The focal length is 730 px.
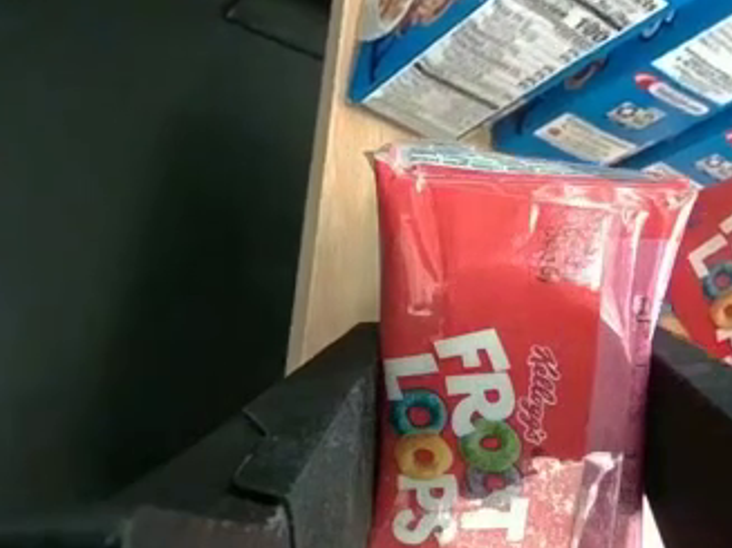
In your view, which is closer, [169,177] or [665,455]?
[665,455]

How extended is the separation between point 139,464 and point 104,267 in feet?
0.286

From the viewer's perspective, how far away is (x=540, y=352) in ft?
0.290

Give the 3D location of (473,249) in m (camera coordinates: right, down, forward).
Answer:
(0.013, -0.003, 0.089)

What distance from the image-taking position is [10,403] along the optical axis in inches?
12.09

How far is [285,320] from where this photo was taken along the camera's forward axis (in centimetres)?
37.7

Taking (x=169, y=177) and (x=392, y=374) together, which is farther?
(x=169, y=177)

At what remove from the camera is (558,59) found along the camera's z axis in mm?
205

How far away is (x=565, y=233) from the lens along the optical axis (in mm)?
88

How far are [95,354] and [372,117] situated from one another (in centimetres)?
16.7

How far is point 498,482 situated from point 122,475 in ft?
0.866

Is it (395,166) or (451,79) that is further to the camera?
(451,79)

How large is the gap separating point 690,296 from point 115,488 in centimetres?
24.6

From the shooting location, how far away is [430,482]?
0.092 m

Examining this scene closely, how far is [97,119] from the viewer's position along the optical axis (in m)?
0.355

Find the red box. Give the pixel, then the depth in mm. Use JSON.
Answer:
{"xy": [515, 388], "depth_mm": 89}

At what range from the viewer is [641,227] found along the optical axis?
0.087 metres

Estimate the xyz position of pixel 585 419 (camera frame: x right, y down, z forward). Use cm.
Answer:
(2.7, 1.8, 8.8)
